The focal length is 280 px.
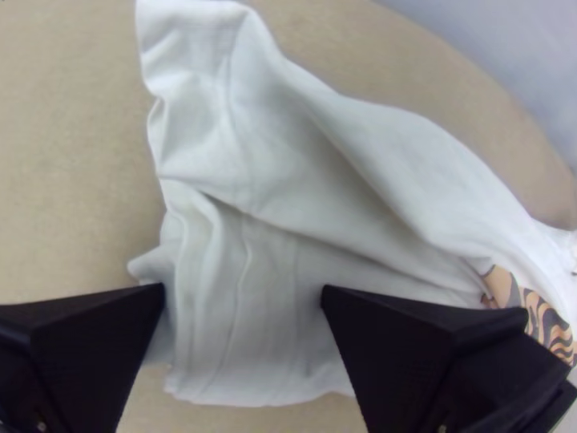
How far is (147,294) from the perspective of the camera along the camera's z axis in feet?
0.278

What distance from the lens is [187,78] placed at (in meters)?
0.117

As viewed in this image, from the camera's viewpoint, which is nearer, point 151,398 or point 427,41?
point 151,398

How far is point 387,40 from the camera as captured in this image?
169 mm

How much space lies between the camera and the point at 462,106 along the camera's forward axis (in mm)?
186

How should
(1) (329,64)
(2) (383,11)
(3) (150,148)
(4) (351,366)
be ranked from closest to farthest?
(4) (351,366)
(3) (150,148)
(1) (329,64)
(2) (383,11)

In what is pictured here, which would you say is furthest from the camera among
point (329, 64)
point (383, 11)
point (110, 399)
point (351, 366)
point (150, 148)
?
point (383, 11)

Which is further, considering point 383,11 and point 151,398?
point 383,11

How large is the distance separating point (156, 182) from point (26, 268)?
85 millimetres

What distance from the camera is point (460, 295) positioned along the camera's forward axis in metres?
0.141

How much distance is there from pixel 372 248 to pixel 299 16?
0.496ft

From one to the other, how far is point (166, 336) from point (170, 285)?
0.076 feet

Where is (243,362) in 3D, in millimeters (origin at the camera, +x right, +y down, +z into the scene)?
(-18, 63, 106)

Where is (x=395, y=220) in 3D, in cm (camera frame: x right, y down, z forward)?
(5.4, 0.2, 13.1)

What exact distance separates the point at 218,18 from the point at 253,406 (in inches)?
8.18

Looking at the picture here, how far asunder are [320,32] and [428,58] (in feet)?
0.333

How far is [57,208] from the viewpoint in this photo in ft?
0.323

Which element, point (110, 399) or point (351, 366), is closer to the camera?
point (110, 399)

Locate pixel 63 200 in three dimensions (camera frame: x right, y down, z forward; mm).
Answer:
(-106, -9, 100)

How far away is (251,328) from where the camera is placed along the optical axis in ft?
0.354

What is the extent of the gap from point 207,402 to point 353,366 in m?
0.071

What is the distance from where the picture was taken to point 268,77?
0.411 feet

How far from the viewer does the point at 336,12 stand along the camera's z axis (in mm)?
159
